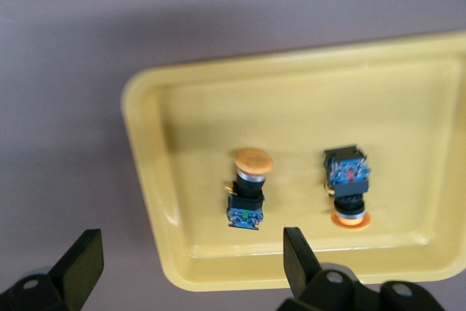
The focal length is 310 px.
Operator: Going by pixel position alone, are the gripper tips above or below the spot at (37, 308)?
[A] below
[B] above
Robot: B
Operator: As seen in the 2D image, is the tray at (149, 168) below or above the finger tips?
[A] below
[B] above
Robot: B
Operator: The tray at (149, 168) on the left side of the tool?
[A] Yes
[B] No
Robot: A
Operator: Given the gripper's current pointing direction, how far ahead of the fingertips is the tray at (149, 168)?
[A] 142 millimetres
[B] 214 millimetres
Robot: A
